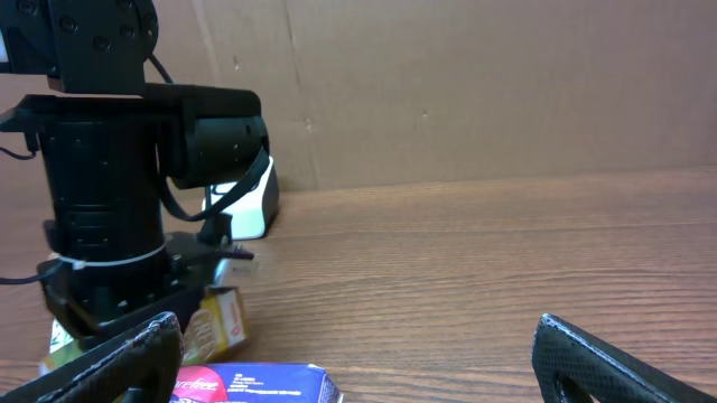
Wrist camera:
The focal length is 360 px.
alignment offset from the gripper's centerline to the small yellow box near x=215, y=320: Left by 4.5 inches, down by 5.6 inches.
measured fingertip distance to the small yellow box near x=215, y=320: 9.5 inches.
